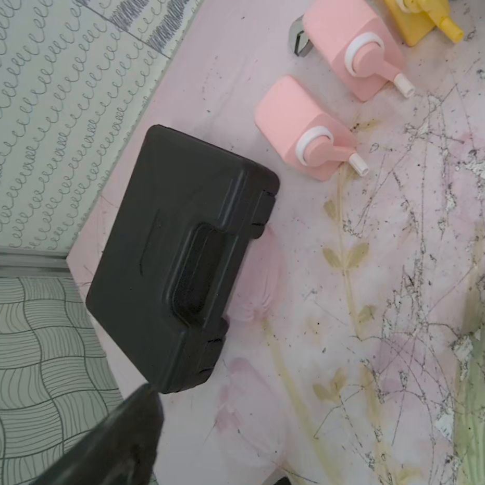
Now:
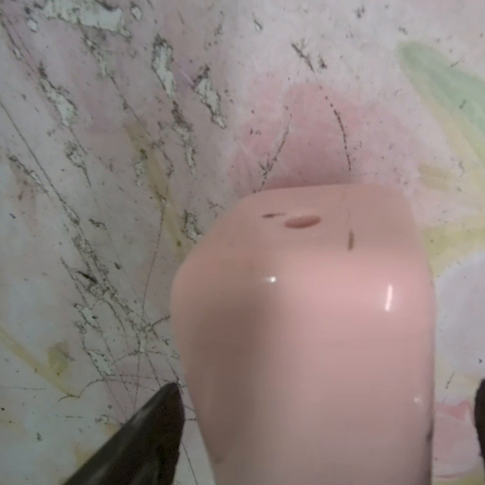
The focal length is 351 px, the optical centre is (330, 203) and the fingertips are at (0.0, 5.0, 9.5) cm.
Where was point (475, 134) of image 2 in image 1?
out of view
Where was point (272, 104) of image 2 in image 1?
out of view
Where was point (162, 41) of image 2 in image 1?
out of view
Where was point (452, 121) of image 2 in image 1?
out of view
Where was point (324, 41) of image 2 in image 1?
out of view
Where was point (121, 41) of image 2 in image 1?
out of view
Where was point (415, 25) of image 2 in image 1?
out of view
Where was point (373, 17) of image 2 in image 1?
out of view
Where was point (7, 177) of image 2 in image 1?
[403, 218]
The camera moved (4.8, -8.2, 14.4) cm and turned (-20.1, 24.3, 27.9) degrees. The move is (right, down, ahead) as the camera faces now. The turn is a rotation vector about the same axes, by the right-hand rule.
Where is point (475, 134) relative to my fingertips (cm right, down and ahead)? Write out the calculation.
In image 1: out of view, so can't triangulate
Depth ≈ 12.8 cm
Right of the camera ≈ 5.3 cm
Down from the camera ≈ -2.3 cm
From the fingertips = (right, down, depth) − fingertips = (5.3, -2.3, 12.8) − (0.0, 5.0, 9.5) = (5.3, -7.3, 3.3) cm
Between the fingers? no
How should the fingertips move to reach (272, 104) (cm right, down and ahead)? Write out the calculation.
In image 1: out of view, so can't triangulate
Depth ≈ 13.1 cm
Right of the camera ≈ -2.1 cm
Down from the camera ≈ -3.5 cm
From the fingertips = (right, down, depth) − fingertips = (-2.1, -3.5, 13.1) − (0.0, 5.0, 9.5) = (-2.1, -8.5, 3.6) cm
Between the fingers? no
